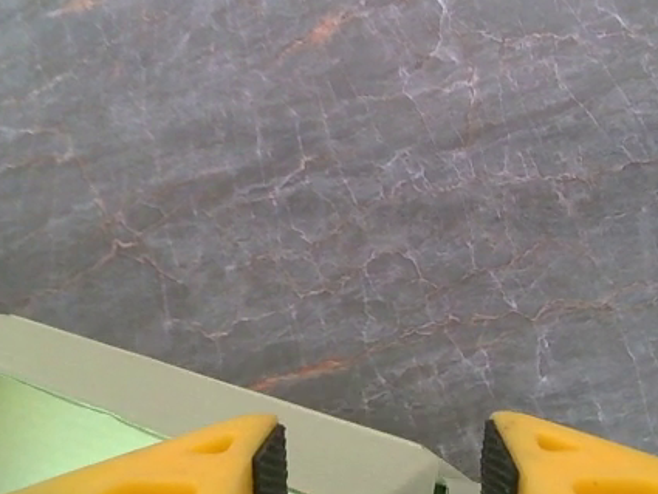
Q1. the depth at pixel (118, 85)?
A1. approx. 343mm

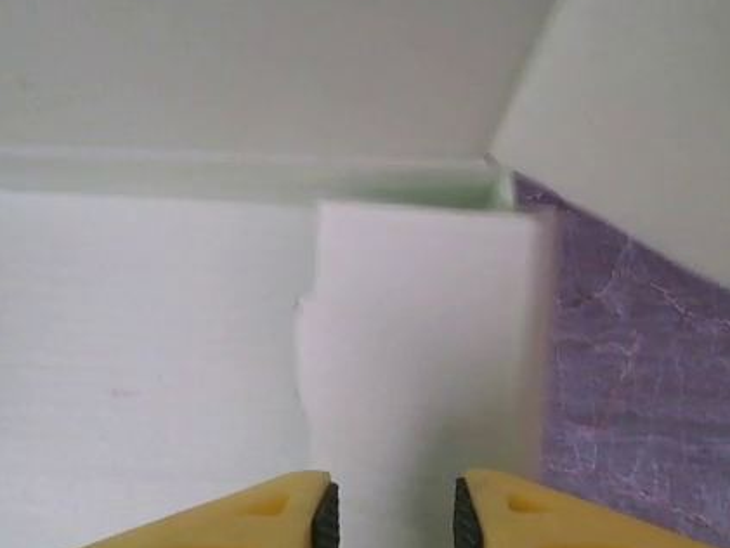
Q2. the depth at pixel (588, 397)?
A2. approx. 262mm

